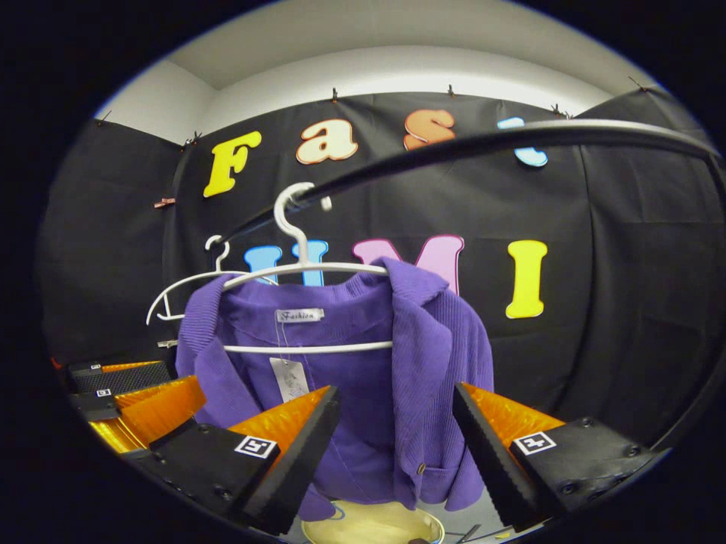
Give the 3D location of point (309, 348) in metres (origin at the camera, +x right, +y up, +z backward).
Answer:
(-0.060, -0.094, -0.248)

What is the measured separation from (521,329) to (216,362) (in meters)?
0.83

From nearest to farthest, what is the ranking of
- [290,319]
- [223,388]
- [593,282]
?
[223,388]
[290,319]
[593,282]

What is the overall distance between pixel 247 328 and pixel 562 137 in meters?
0.33

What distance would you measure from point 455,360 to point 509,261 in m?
0.61

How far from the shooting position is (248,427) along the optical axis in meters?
0.08

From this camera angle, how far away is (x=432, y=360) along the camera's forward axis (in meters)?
0.20

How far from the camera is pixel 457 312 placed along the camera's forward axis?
0.23 m

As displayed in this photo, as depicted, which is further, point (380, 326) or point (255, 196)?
point (255, 196)

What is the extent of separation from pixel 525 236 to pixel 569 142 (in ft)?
2.38

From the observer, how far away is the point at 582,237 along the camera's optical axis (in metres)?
0.62

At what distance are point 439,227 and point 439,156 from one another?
0.62 meters

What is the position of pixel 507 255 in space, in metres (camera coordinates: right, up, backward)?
(0.456, 0.065, -0.674)

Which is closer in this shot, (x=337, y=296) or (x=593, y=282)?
(x=337, y=296)

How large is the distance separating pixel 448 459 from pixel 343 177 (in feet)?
1.28

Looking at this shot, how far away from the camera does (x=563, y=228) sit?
638mm

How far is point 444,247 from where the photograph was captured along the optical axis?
70.9 cm

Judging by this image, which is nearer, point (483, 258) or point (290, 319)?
point (290, 319)

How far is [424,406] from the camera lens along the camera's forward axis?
0.19 m

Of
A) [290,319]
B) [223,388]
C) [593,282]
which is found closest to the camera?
[223,388]

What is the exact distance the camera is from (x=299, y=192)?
222 millimetres

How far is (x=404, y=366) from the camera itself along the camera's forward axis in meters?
0.20

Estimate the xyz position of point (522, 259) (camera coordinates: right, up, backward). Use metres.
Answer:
(0.510, 0.050, -0.660)
